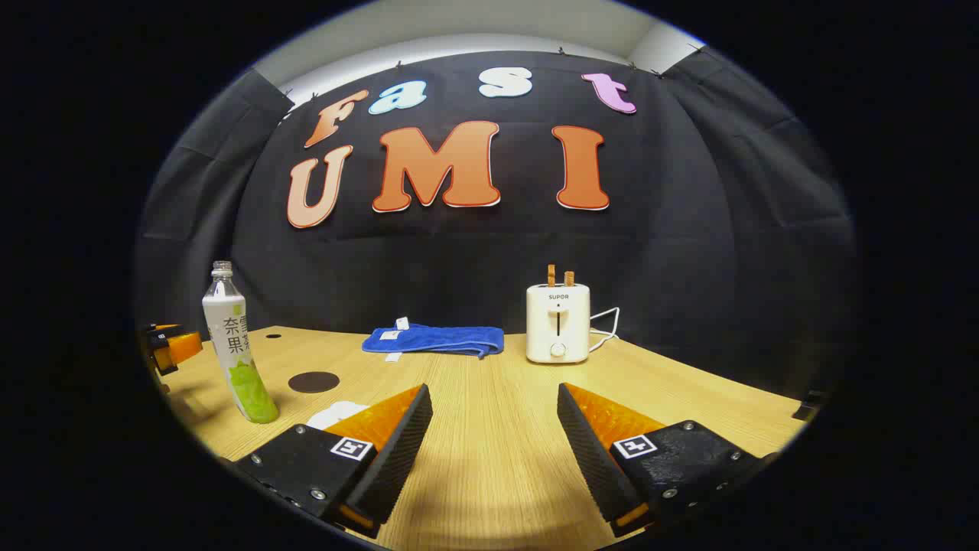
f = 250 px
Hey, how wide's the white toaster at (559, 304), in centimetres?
approximately 12.2 centimetres
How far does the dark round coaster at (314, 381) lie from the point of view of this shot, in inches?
approximately 12.3 inches
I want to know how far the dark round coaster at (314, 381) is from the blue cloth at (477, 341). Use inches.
approximately 14.7 inches
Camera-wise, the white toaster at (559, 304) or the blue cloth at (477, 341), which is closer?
the white toaster
